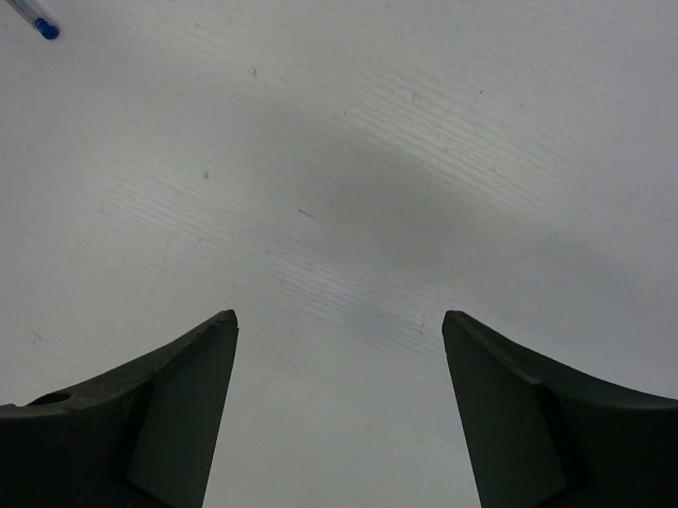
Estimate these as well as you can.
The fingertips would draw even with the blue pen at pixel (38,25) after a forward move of 6 in.
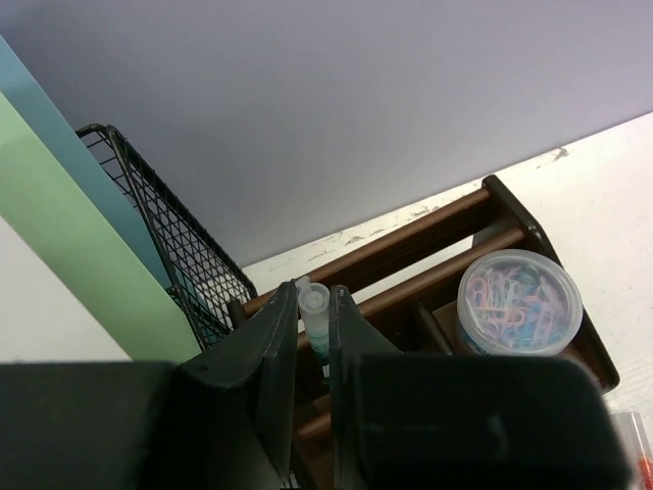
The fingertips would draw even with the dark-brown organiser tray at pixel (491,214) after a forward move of 4 in.
